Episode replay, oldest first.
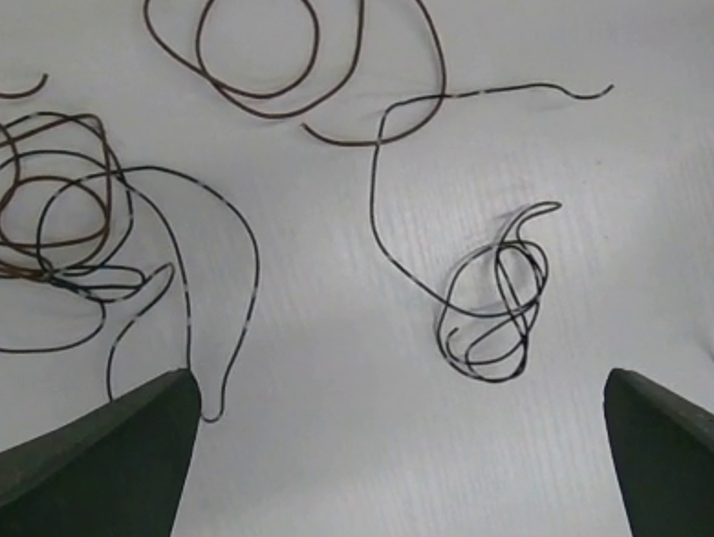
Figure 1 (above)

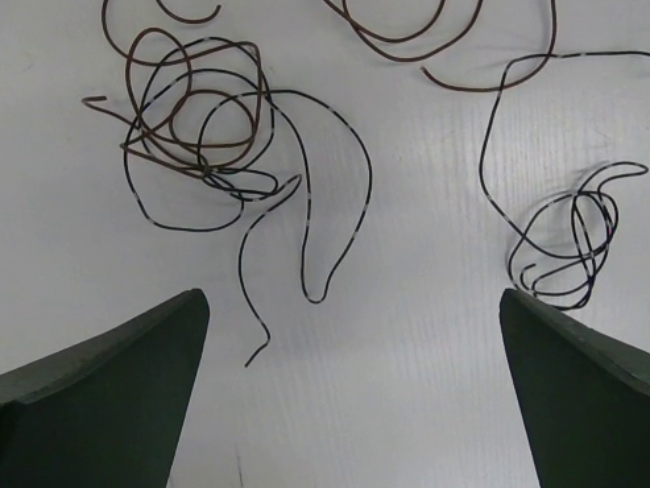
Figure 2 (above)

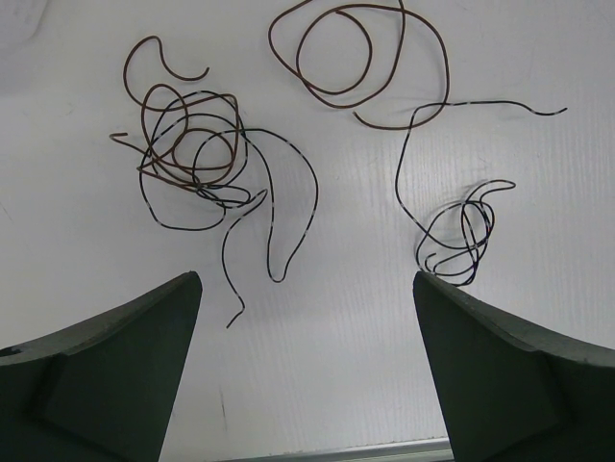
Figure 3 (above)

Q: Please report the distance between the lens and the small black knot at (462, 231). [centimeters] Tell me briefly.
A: Estimated at 26.5 cm.
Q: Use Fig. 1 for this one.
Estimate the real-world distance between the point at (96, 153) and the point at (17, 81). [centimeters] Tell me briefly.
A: Estimated: 4.0 cm.
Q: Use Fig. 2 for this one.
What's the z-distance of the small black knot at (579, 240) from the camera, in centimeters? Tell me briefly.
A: About 25.6 cm.
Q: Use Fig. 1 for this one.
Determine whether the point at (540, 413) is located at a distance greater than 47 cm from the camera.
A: no
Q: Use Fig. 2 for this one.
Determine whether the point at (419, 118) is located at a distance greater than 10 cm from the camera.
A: yes
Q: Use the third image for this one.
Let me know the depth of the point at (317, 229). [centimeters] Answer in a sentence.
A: It's 26.8 cm away.
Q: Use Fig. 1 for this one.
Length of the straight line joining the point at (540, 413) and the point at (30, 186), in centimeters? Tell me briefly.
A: About 23.4 cm.
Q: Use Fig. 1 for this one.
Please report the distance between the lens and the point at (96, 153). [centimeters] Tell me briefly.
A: 29.7 cm or so.
